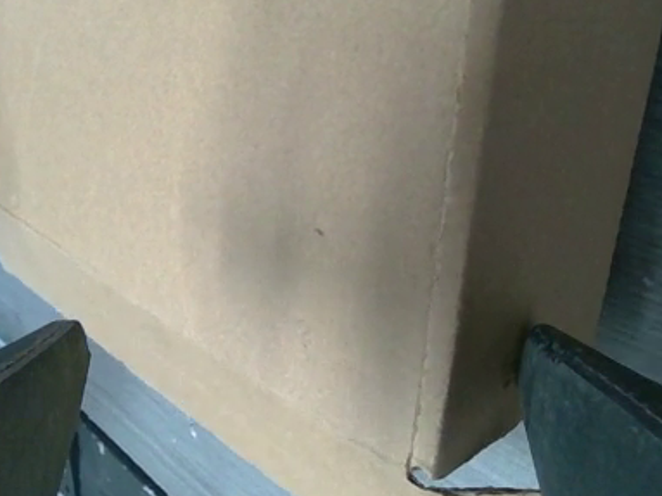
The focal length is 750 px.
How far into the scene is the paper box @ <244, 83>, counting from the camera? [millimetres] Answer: 150 millimetres
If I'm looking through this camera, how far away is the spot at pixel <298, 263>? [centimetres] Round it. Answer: 15 centimetres
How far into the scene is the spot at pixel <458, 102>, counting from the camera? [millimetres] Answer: 115 millimetres
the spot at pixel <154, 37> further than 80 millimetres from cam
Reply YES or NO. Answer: YES
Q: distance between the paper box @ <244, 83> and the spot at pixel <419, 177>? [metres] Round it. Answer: 0.05 metres
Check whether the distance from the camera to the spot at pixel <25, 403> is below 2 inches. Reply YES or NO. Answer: NO
